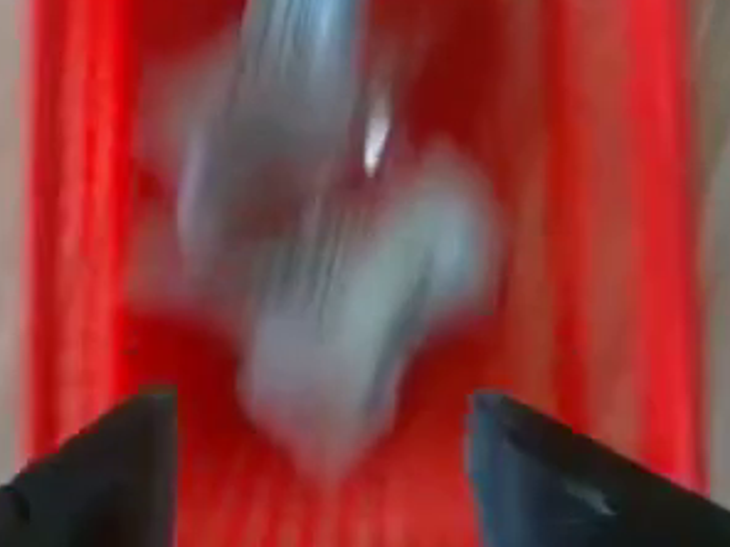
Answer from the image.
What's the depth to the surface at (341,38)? It's roughly 0.173 metres from the lens.
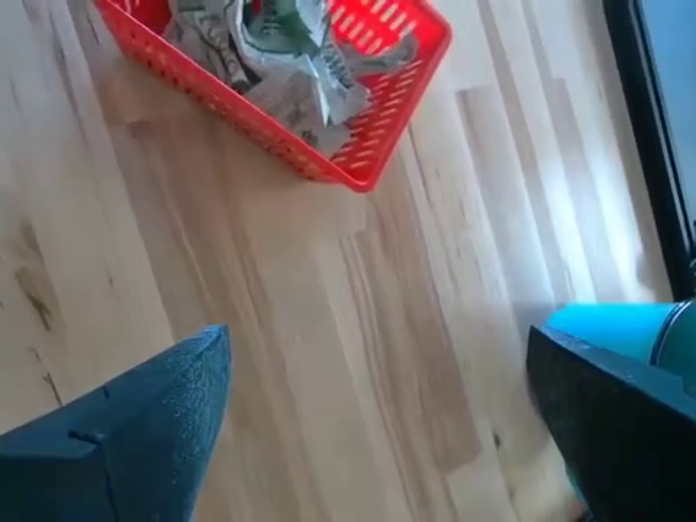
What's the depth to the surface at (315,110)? It's roughly 0.238 metres from the lens.
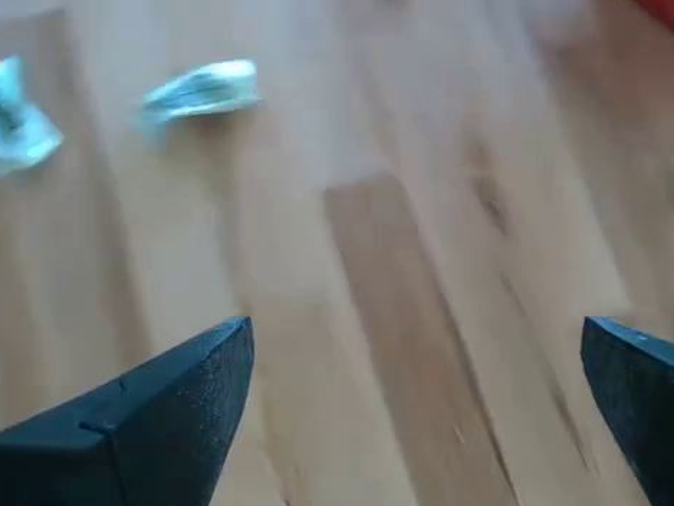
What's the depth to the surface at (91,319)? It's roughly 0.210 metres from the lens.
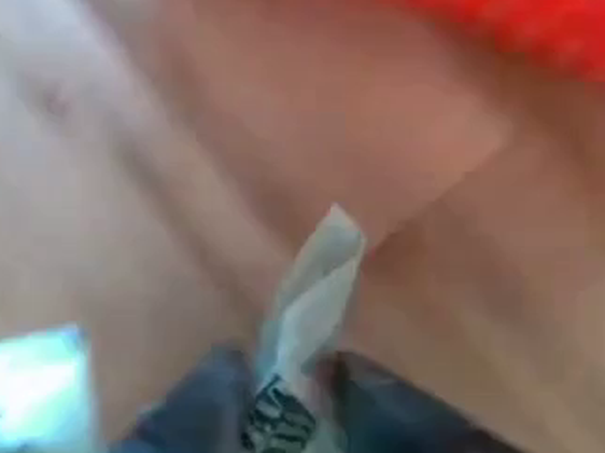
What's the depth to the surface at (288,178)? It's roughly 0.094 metres from the lens.
